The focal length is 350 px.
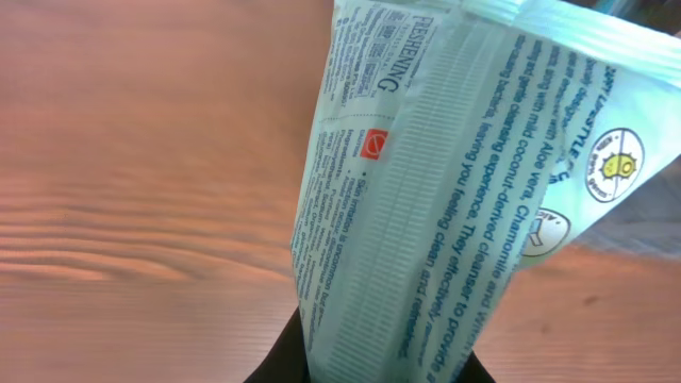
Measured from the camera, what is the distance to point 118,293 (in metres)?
0.241

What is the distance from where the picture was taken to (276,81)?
261 mm

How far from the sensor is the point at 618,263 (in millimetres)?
233

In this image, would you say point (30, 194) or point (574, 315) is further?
point (30, 194)

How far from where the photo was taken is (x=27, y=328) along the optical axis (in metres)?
0.240

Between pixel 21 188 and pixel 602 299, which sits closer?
pixel 602 299

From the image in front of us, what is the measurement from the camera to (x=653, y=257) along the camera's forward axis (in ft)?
0.764

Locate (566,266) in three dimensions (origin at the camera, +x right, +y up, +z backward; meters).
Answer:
(0.153, -0.051, -0.234)

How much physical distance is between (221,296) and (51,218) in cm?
14.1

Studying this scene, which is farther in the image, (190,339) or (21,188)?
(21,188)

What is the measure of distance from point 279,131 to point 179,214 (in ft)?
0.308

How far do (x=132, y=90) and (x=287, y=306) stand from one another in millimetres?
202

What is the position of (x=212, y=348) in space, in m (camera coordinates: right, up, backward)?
(-0.089, -0.106, -0.233)

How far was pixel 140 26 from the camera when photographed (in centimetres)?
27.2

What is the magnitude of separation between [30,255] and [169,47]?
0.185 m

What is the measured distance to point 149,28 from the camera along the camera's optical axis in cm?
27.1

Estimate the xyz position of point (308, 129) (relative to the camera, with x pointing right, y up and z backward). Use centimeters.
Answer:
(-2.6, 4.6, -25.4)

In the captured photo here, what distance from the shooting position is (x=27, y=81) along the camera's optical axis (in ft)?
0.879

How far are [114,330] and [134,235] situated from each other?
0.216ft

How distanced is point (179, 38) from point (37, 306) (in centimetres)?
22.1

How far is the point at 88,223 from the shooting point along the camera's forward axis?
24.9 cm
